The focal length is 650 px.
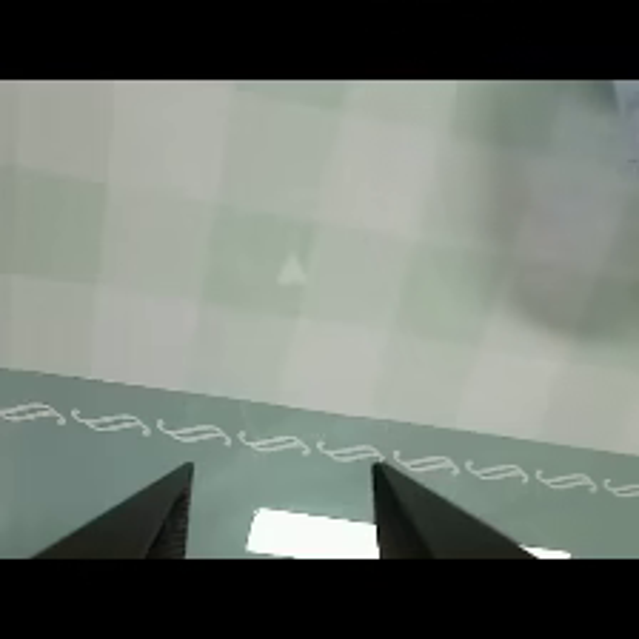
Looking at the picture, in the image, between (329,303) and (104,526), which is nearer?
(104,526)

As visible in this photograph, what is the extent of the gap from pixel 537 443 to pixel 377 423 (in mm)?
79

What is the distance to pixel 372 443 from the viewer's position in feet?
0.981

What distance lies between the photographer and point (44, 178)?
242 mm

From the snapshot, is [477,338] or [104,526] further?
[477,338]

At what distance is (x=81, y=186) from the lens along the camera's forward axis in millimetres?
244

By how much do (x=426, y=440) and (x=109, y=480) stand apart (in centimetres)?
14.5

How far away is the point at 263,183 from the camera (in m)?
0.250

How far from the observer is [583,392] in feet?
0.981

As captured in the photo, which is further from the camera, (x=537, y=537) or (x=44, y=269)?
(x=537, y=537)

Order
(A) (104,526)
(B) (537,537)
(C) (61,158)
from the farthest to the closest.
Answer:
(B) (537,537) → (C) (61,158) → (A) (104,526)

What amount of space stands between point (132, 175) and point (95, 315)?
0.190ft

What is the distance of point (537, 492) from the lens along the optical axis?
0.320m

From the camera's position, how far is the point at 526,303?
27.8 centimetres

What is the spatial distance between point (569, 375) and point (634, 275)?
5.0cm

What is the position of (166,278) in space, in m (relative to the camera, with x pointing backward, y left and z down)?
(-0.260, 0.044, -0.031)

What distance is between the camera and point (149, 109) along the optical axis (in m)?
0.236

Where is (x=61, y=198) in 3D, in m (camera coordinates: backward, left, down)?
(-0.245, 0.081, -0.059)

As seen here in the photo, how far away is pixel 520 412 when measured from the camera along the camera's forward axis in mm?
300

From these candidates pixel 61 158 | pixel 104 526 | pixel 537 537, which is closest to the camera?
pixel 104 526

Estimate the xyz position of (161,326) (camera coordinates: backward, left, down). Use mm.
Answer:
(-268, 48, -12)

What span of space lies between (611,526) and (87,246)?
287 millimetres
